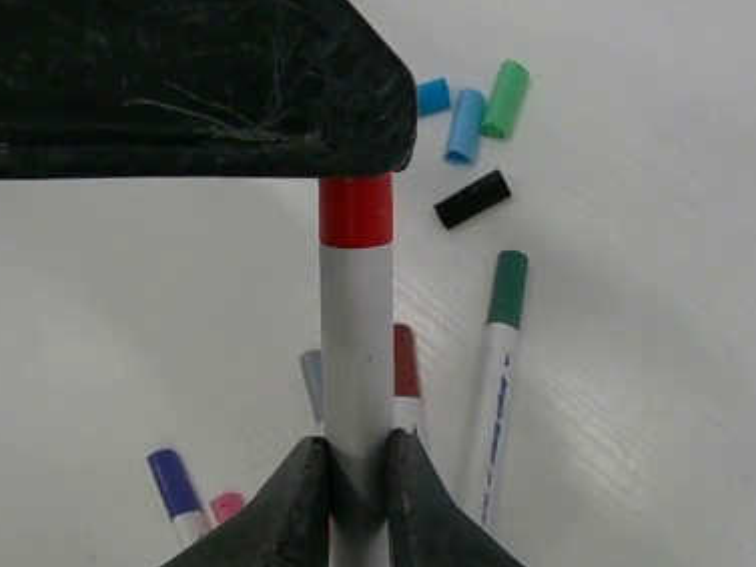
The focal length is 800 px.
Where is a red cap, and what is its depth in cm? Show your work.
Pixel: (355, 205)
Endpoints: (319, 211), (392, 211)
Apparent size = 392 - 319 = 73 px
True size ≈ 1.2 cm
Distance = focal length · true size / apparent size = 800 · 1.2 / 73 = 13.2 cm
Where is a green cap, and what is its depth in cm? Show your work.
Pixel: (512, 265)
Endpoints: (503, 323), (514, 250)
Apparent size = √((514 - 503)² + (323 - 250)²) = 74 px
True size ≈ 2.9 cm
Distance = focal length · true size / apparent size = 800 · 2.9 / 74 = 31.4 cm
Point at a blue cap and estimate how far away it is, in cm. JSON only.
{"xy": [468, 117], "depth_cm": 32.6}
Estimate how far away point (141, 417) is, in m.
0.34
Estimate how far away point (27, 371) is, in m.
0.37
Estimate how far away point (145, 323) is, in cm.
35.5
